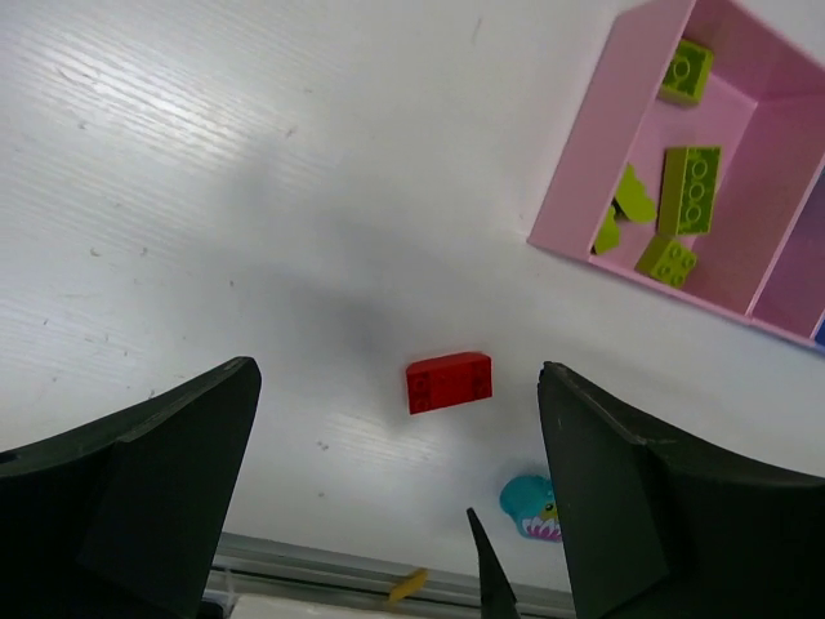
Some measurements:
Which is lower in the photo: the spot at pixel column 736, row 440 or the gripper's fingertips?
the spot at pixel column 736, row 440
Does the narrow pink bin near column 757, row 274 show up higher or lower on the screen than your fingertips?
higher
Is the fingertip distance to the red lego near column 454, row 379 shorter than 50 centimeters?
yes
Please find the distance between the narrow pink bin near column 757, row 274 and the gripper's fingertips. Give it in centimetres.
32.3 centimeters
